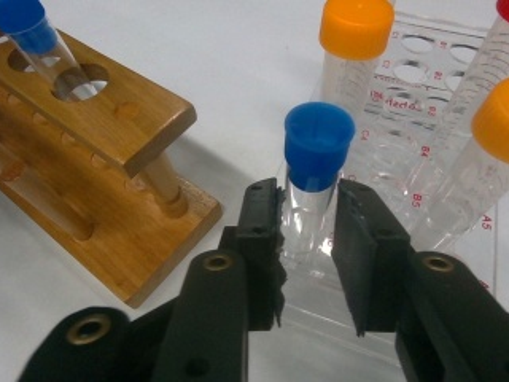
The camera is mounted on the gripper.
In which direction, leftward or rightward from the camera, would a sideways sweep of the blue cap near column 318, row 123 bring it into contact with the blue-capped tube near column 16, row 16?
leftward
Which direction, left or right as seen in the image, should the blue cap near column 318, row 123 be nudged to get it closer to the blue-capped tube near column 16, row 16?
left
If a robot cleared objects in order of distance from the camera, nearest first, would the blue-capped tube near column 16, row 16 be cleared before the blue cap near column 318, row 123?
no
